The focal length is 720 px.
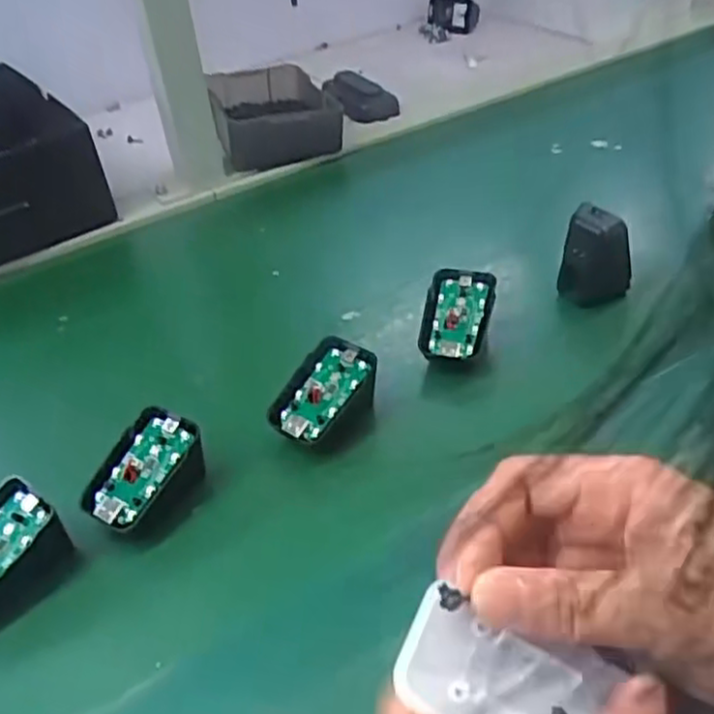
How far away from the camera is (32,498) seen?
1.221 feet

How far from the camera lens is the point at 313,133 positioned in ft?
2.217

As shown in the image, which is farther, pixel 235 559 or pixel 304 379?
pixel 304 379

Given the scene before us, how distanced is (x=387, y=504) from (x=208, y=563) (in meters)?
0.106

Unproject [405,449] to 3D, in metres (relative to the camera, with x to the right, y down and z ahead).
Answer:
(0.030, 0.057, 0.446)

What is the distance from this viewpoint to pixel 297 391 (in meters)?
0.436

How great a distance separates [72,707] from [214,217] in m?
0.456

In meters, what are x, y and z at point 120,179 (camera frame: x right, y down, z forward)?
(-0.247, -0.185, 0.750)

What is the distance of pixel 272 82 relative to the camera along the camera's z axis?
2.550ft

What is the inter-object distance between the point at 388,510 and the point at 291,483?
58 mm

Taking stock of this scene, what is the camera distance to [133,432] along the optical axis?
41.0cm

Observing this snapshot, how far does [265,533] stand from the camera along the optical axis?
0.389 metres

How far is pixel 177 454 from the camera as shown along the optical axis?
0.396 metres

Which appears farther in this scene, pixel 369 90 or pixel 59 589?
pixel 369 90

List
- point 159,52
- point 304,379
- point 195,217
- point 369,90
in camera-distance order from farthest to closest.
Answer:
1. point 369,90
2. point 195,217
3. point 159,52
4. point 304,379

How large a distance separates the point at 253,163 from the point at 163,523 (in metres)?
0.400

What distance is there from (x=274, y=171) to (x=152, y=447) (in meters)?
0.353

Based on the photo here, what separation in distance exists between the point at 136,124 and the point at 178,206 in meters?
0.154

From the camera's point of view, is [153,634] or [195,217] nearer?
[153,634]

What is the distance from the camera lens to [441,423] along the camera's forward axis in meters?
0.461

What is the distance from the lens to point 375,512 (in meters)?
0.412

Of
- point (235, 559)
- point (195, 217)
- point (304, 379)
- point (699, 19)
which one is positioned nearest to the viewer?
point (235, 559)

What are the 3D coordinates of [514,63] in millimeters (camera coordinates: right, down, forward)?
(211, -394, 963)
